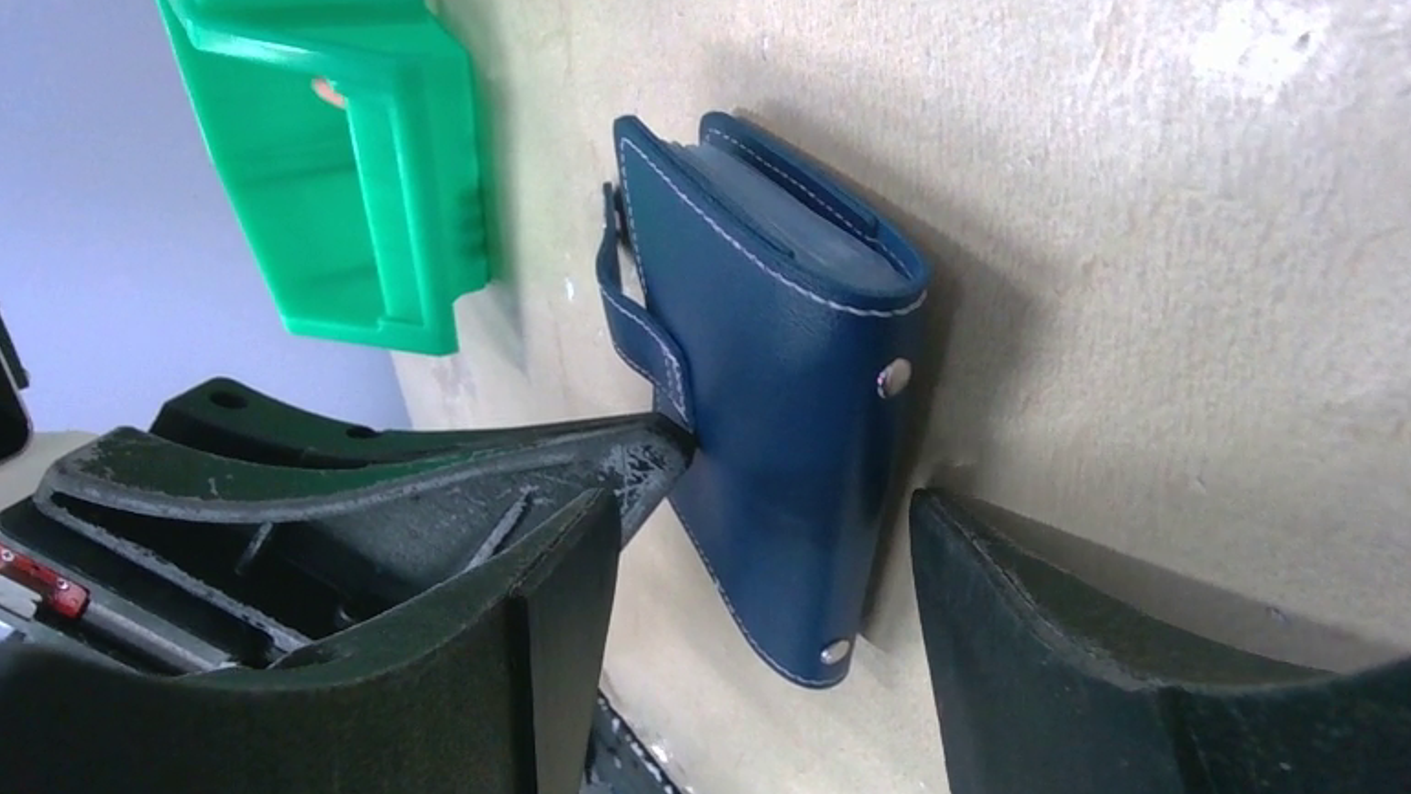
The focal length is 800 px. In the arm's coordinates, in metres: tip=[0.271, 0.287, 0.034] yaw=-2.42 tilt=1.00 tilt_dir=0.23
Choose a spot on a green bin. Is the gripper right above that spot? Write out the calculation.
Green bin: at (323, 65)
Where the gripper would land: (771, 501)
Offset right in the image ~ -0.192 m
Offset up in the image ~ 0.068 m
Image right, in the arm's axes = (cos(yaw), sin(yaw)) = (cos(-2.42), sin(-2.42)) = (-0.751, -0.661)
Image up, in the arm's axes = (-sin(yaw), cos(yaw)) = (0.661, -0.751)
Move = offset right * image right + offset up * image up = -0.192 * (-0.751, -0.661) + 0.068 * (0.661, -0.751) = (0.189, 0.076) m
Goal = tip + move = (0.271, 0.287) + (0.189, 0.076) = (0.460, 0.363) m
Length of the move = sqrt(0.189**2 + 0.076**2) = 0.204 m
Lined up (within 0.02 m)? 0.204 >= 0.02, so no
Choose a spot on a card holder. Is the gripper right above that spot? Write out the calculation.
Card holder: at (772, 334)
Where the gripper would land: (771, 501)
Offset right in the image ~ 0.005 m
Offset up in the image ~ 0.036 m
Image right, in the arm's axes = (cos(yaw), sin(yaw)) = (cos(-2.42), sin(-2.42)) = (-0.751, -0.661)
Image up, in the arm's axes = (-sin(yaw), cos(yaw)) = (0.661, -0.751)
Move = offset right * image right + offset up * image up = 0.005 * (-0.751, -0.661) + 0.036 * (0.661, -0.751) = (0.020, -0.030) m
Goal = tip + move = (0.271, 0.287) + (0.020, -0.030) = (0.291, 0.257) m
Length of the move = sqrt(0.020**2 + (-0.030)**2) = 0.036 m
Lined up (within 0.02 m)? 0.036 >= 0.02, so no
